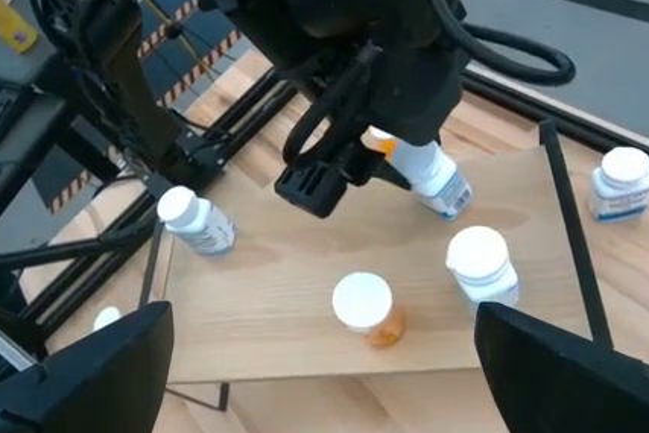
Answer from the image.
Question: To push the white-capped bottle at (424,163) closer to the white bottle at (193,219), which way in the camera image should the gripper shove it, left or right?
Answer: left

Question: Suppose the image is cut in two down the middle and only the right piece is saved. Is the white-capped bottle at (424,163) in the saved piece?
Answer: yes

